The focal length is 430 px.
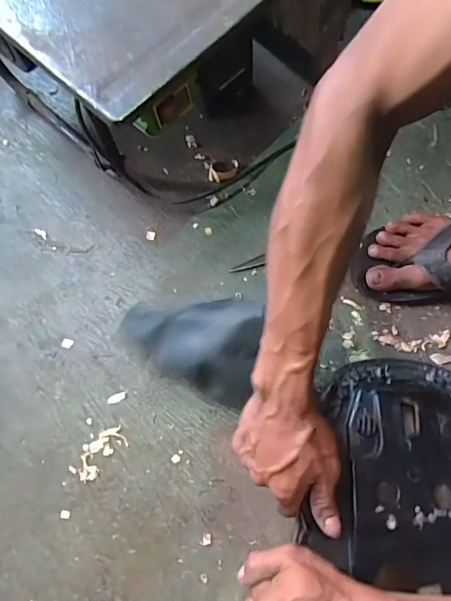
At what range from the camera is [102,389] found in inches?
21.56

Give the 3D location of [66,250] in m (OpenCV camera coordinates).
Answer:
(-0.222, -0.070, 0.609)

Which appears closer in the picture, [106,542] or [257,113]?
[106,542]

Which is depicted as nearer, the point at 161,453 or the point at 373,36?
the point at 373,36

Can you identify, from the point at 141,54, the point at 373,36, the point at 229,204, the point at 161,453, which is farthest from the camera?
the point at 229,204

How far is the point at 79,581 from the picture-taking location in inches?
19.24

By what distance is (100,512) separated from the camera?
0.51m

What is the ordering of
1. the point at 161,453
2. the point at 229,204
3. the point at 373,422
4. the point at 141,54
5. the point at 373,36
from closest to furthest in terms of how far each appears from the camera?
the point at 373,36, the point at 141,54, the point at 373,422, the point at 161,453, the point at 229,204

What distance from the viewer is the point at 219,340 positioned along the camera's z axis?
0.49 metres

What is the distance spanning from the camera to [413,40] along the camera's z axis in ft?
0.81

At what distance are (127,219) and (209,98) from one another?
210 mm

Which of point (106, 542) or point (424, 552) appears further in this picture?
point (106, 542)

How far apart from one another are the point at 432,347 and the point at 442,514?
0.669 feet

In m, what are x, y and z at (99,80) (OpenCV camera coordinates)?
(-0.112, -0.197, 0.391)

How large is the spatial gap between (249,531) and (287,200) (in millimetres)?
383

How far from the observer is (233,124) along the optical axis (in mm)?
649

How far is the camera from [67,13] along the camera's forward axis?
1.356 ft

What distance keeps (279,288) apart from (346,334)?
242 millimetres

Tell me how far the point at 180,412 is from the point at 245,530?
155mm

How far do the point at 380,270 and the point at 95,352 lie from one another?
0.39 m

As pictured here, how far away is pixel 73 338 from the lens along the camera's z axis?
57.2 centimetres

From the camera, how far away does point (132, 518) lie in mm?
506

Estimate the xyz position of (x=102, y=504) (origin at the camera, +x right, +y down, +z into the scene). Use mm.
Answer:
(-144, 241, 512)
